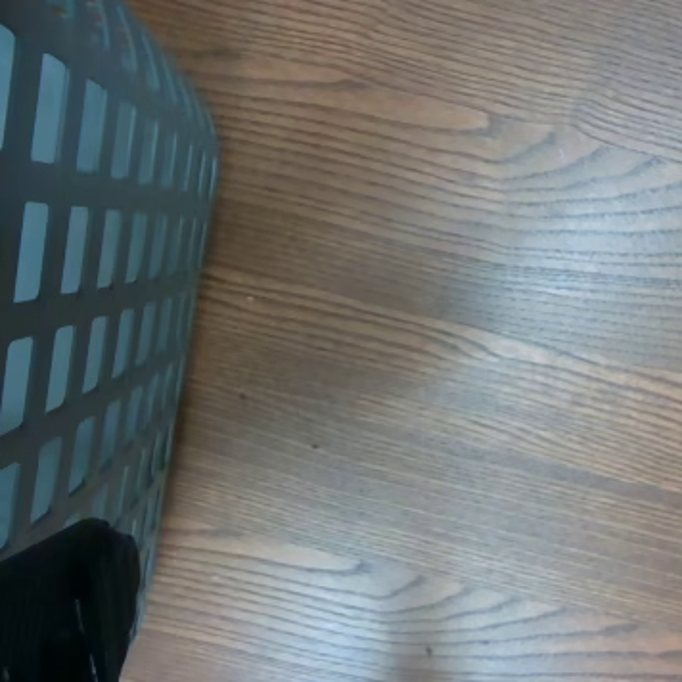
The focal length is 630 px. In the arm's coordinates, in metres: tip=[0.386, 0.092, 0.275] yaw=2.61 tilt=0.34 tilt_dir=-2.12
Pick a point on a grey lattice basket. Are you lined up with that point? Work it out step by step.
Grey lattice basket: at (41, 340)
Spot straight below the gripper: (420, 340)
Offset right in the image ~ -0.105 m
Offset up in the image ~ 0.023 m
Image right, in the arm's axes = (cos(yaw), sin(yaw)) = (cos(2.61), sin(2.61)) = (-0.862, 0.507)
Image up, in the arm's axes = (-sin(yaw), cos(yaw)) = (-0.507, -0.862)
Move = offset right * image right + offset up * image up = -0.105 * (-0.862, 0.507) + 0.023 * (-0.507, -0.862) = (0.079, -0.073) m
Target = tip + move = (0.386, 0.092) + (0.079, -0.073) = (0.465, 0.019) m
Distance to move = sqrt(0.079**2 + (-0.073)**2) = 0.108 m
Lined up (within 0.02 m)? 0.108 >= 0.02, so no
